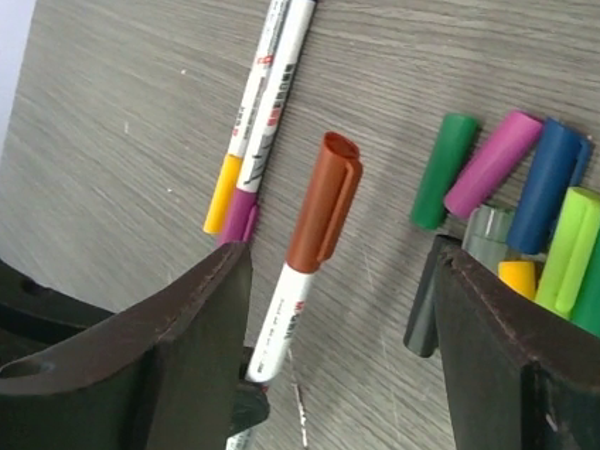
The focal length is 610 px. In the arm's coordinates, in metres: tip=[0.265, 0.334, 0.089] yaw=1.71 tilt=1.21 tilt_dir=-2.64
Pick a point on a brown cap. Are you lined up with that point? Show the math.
Brown cap: pixel (327, 201)
Going straight down, the gripper lands at: (496, 269)
Offset right in the picture ~ -0.015 m
Offset up in the picture ~ 0.017 m
Picture right, in the arm's axes = (cos(yaw), sin(yaw)) = (cos(1.71), sin(1.71)) = (-0.139, 0.990)
Picture up, in the arm's axes = (-sin(yaw), cos(yaw)) = (-0.990, -0.139)
Move = offset right * picture right + offset up * picture up = -0.015 * (-0.139, 0.990) + 0.017 * (-0.990, -0.139) = (-0.015, -0.017) m
New position = tip + move = (0.265, 0.334) + (-0.015, -0.017) = (0.250, 0.317) m
Length of the move = sqrt((-0.015)**2 + (-0.017)**2) = 0.023 m
Lined up (within 0.02 m)? 0.023 >= 0.02, so no
